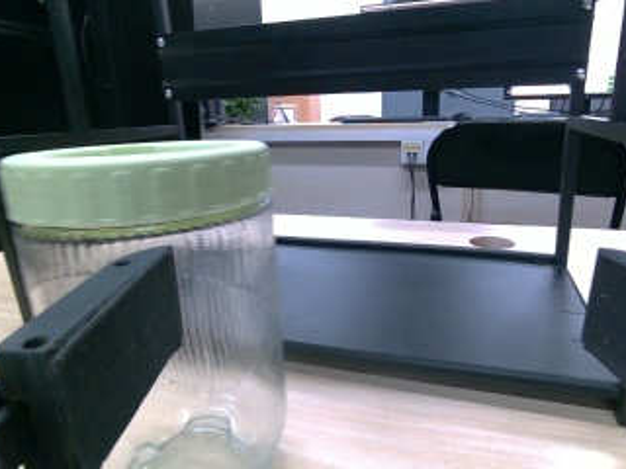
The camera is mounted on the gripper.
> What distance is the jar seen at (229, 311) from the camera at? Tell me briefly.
It's roughly 13.1cm from the lens.
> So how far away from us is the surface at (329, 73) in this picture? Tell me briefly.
The camera is 38.4cm from the surface at (329, 73).
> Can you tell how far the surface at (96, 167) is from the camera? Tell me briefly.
Estimated at 10.7cm.
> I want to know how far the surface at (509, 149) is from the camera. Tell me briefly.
About 93.4cm.
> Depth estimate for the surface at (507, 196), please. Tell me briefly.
Its depth is about 145.0cm.
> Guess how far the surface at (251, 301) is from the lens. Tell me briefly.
The depth is 13.8cm.
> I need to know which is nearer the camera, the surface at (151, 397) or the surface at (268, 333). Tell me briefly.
The surface at (151, 397), I think.
